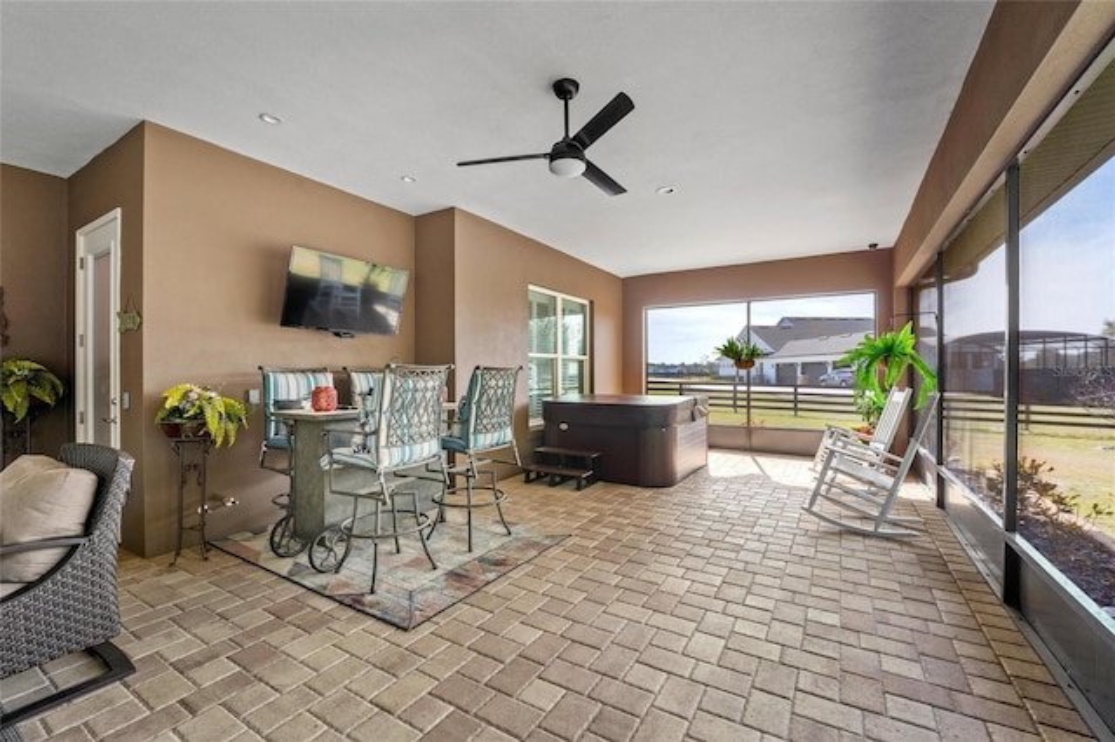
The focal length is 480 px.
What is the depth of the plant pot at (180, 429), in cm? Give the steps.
Edge pixels: (159, 427), (206, 427)
Physical size ≈ 28.7 cm
Apparent size = 206 - 159 = 47 px
Depth = focal length × physical size / apparent size = 480 × 28.7 / 47 = 293.1 cm
